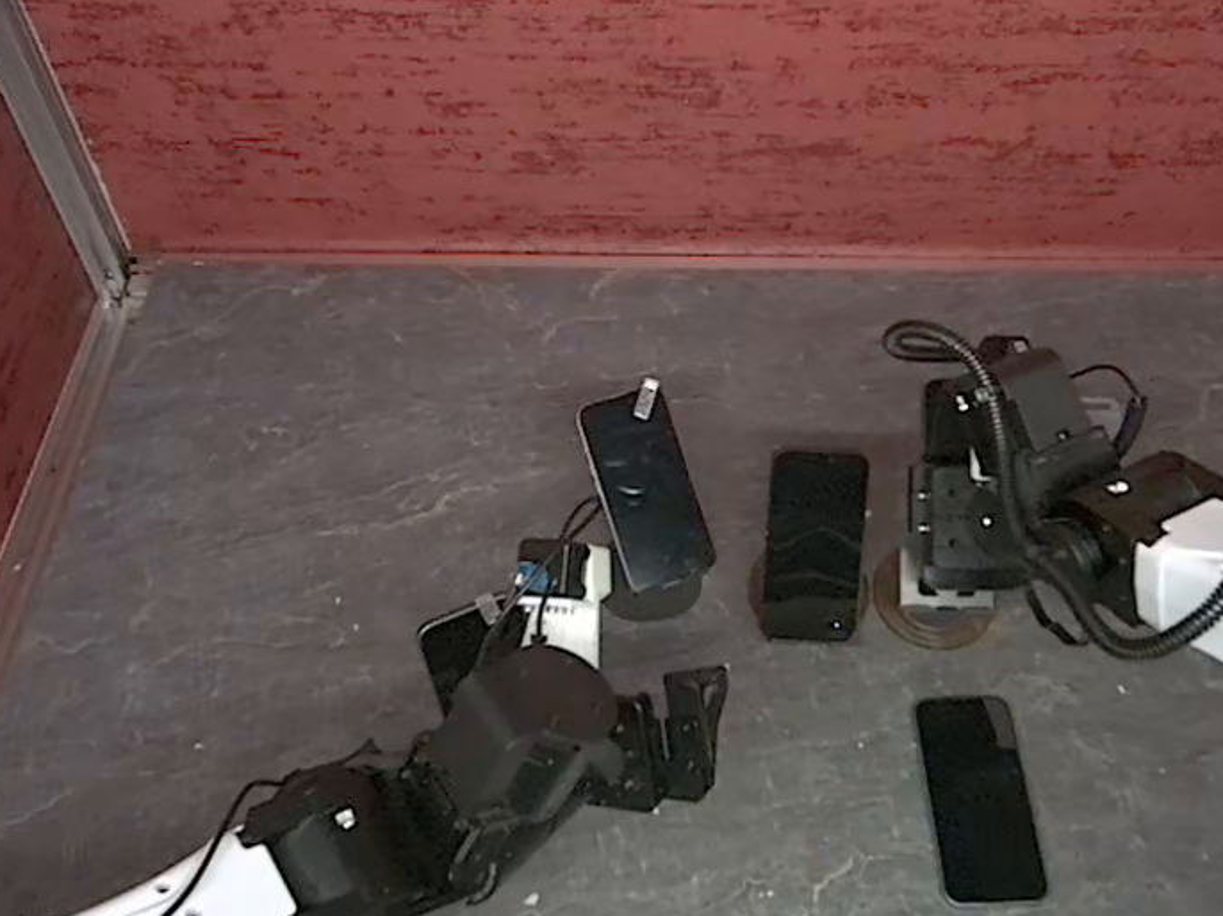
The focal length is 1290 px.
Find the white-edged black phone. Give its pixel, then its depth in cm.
(986, 826), 88.6 cm
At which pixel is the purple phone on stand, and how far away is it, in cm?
(642, 471), 96.2 cm
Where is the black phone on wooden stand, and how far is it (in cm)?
(815, 505), 92.1 cm
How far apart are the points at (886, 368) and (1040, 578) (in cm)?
51.4
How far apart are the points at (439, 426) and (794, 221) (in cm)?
39.0
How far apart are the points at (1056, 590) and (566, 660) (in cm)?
24.9
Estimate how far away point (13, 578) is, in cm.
106.5
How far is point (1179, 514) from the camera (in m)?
0.619
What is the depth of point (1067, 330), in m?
1.194
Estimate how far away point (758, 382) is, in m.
1.150
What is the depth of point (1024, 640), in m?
0.992
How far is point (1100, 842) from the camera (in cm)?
89.1
